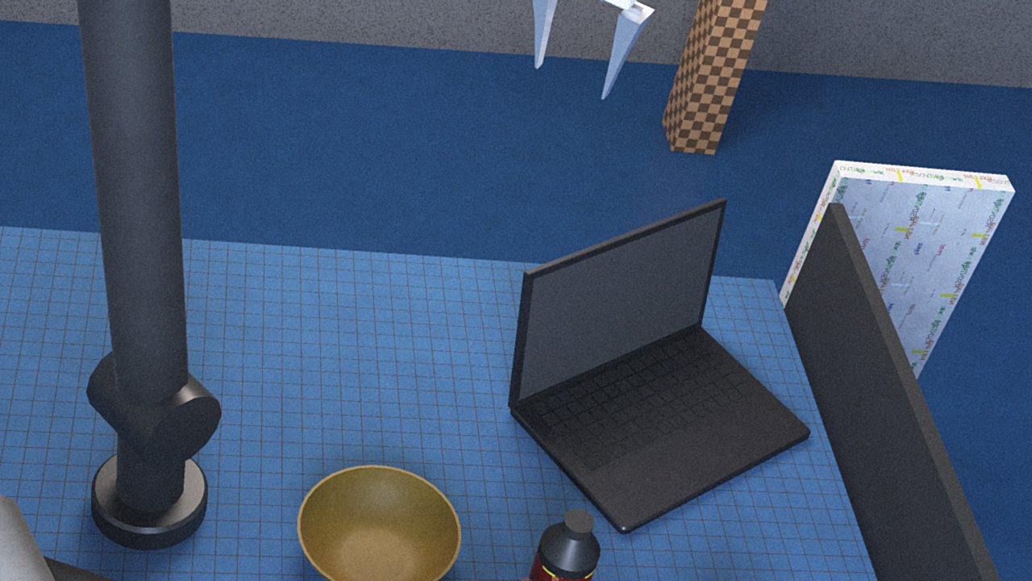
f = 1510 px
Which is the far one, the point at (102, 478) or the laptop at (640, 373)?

the laptop at (640, 373)

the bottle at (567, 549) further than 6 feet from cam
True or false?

false

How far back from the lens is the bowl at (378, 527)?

approximately 5.2 feet

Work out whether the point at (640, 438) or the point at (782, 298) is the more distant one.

the point at (782, 298)

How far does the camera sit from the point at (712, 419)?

approximately 5.9 feet

